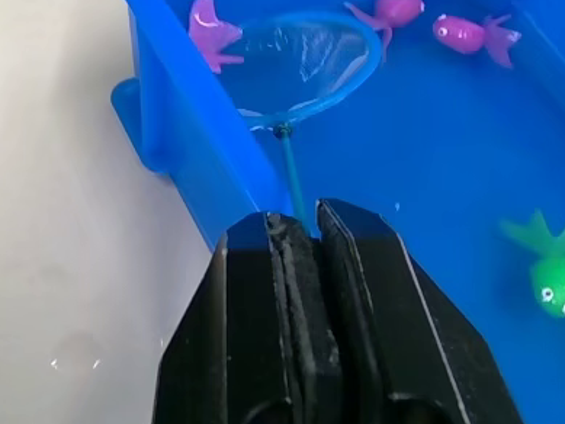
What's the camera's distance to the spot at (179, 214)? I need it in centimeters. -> Approx. 23.0 centimeters
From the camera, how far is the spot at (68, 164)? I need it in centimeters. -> Approx. 23.6 centimeters
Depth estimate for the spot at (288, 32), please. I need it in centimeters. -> Approx. 22.2 centimeters
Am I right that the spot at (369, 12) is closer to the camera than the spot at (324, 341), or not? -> No
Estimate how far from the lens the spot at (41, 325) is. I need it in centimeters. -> Approx. 20.1 centimeters
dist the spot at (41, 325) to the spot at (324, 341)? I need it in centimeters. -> Approx. 16.6 centimeters
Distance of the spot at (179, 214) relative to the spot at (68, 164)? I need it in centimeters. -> Approx. 5.3 centimeters
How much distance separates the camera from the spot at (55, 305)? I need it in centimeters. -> Approx. 20.6 centimeters
